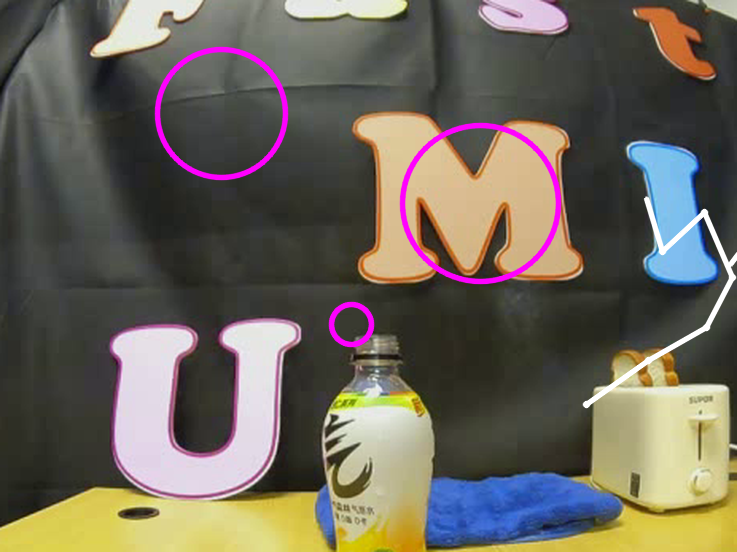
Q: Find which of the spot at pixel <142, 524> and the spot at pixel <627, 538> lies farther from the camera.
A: The spot at pixel <142, 524>.
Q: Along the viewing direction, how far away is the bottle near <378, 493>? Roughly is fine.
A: Approx. 24 centimeters.
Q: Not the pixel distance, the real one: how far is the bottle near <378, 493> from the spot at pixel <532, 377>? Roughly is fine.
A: Approx. 52 centimeters.
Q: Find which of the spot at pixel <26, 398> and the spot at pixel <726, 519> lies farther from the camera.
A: The spot at pixel <26, 398>.
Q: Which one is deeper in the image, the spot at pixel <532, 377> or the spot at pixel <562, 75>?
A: The spot at pixel <562, 75>.
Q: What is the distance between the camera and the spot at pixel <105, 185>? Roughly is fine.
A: Approx. 75 centimeters.
